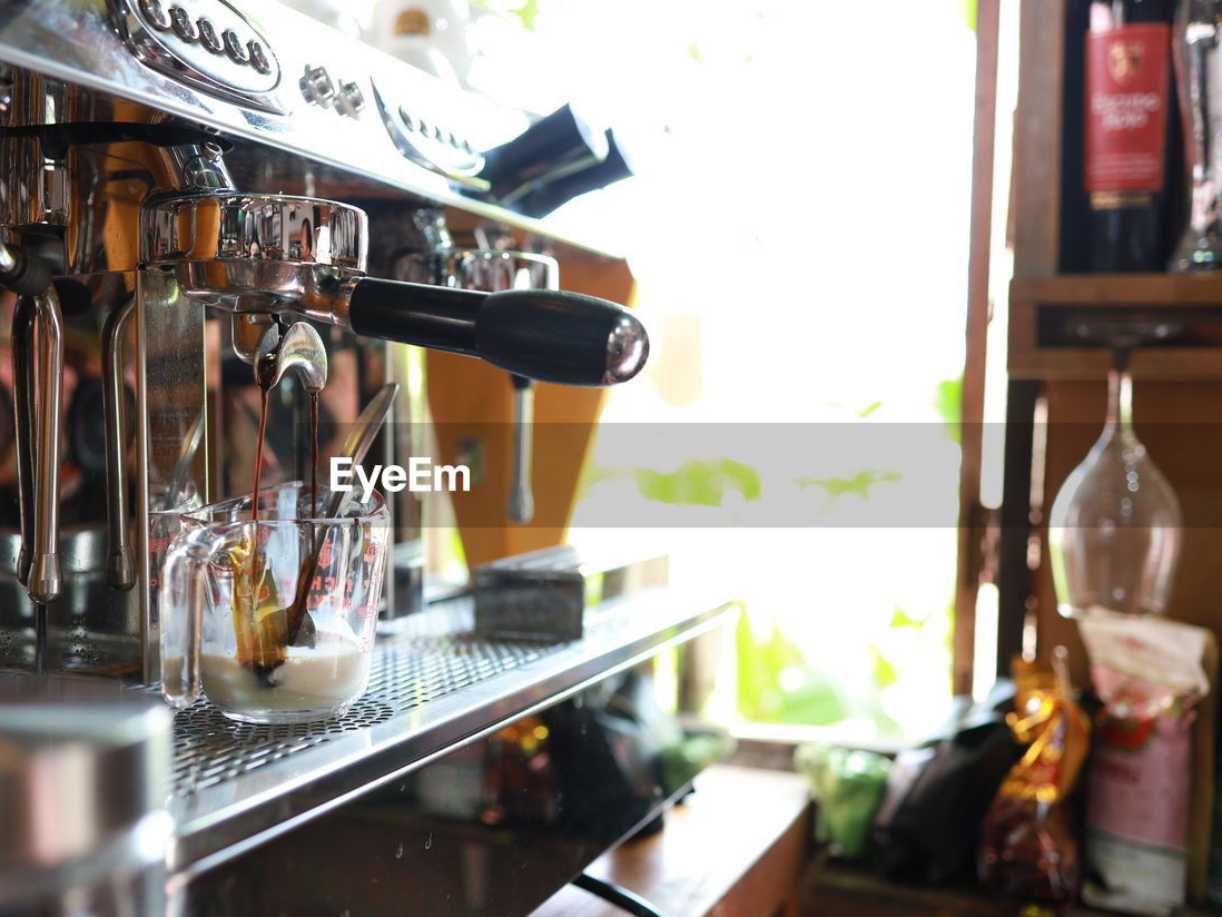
How far is the hanging wine glass from where the picture was taken? (in m) Round it. Use a full sentence. Answer: The photo places the hanging wine glass at a depth of 1.3 meters.
Using depth, how far is the snack bag seen at (x=1142, y=761) from the metal drip tray seen at (x=386, y=720)? (in m) Round it. Use a full sentence. Answer: The straight-line distance between the snack bag seen at (x=1142, y=761) and the metal drip tray seen at (x=386, y=720) is 0.6 meters.
Guess how far the snack bag seen at (x=1142, y=761) is from the lens. (in m) Round it. Use a full sentence. Answer: The distance between the lens and the snack bag seen at (x=1142, y=761) is 1.3 meters.
Depth reading at pixel (x=529, y=592)? (in m) Round it. Use a full sentence. Answer: Pixel (x=529, y=592) appears at a camera distance of 1.1 meters.
How far is the metal drip tray seen at (x=386, y=720) from where the picture was taken? (in m) Round it. Use a full sentence. Answer: Looking through the camera, the metal drip tray seen at (x=386, y=720) is about 0.8 meters away.
How far away does pixel (x=1174, y=101) sit from the point where this was shot? (in m) Round it. Use a full sentence. Answer: Pixel (x=1174, y=101) lies at roughly 1.3 meters from the camera.
distance from camera to pixel (x=279, y=441)? (in m) Round it. Use a full sentence. Answer: In camera coordinates, pixel (x=279, y=441) has a depth of 1.1 meters.
From where this photo was taken, how far away is pixel (x=772, y=562)? (in m) Round it. Use a full sentence. Answer: The photo places pixel (x=772, y=562) at a depth of 1.7 meters.
